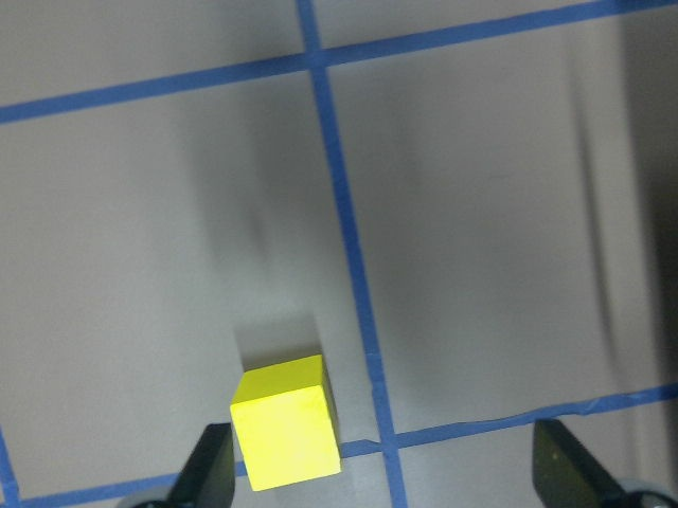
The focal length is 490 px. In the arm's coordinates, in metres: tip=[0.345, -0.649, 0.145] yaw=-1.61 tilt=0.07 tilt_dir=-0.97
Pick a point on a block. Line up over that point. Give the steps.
Block: pixel (283, 415)
Where the gripper would land: (351, 331)
Error right in the picture ≈ -0.040 m
Error up in the picture ≈ -0.035 m
Picture right, in the arm's axes = (cos(yaw), sin(yaw)) = (cos(-1.61), sin(-1.61)) = (-0.039, -0.999)
Picture up, in the arm's axes = (-sin(yaw), cos(yaw)) = (0.999, -0.039)
Move = error right * picture right + error up * picture up = -0.040 * (-0.039, -0.999) + (-0.035) * (0.999, -0.039) = (-0.033, 0.041) m
New position = tip + move = (0.345, -0.649) + (-0.033, 0.041) = (0.312, -0.608) m
Length of the move = sqrt((-0.033)^2 + 0.041^2) = 0.053 m
Already lined up (within 0.02 m)? 0.053 >= 0.02, so no
